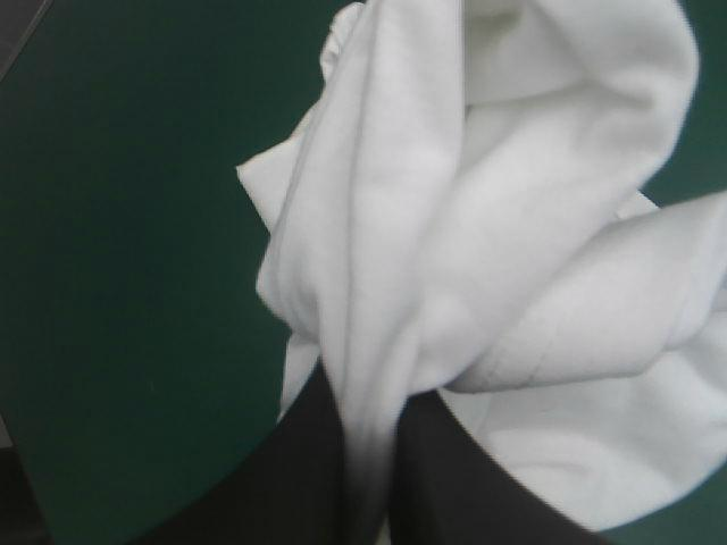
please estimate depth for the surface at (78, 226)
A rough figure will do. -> 44 centimetres
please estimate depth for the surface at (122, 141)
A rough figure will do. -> 44 centimetres
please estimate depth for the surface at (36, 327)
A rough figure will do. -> 44 centimetres
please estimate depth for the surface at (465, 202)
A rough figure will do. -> 11 centimetres
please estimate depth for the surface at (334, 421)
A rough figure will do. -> 9 centimetres
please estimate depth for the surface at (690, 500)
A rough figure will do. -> 22 centimetres
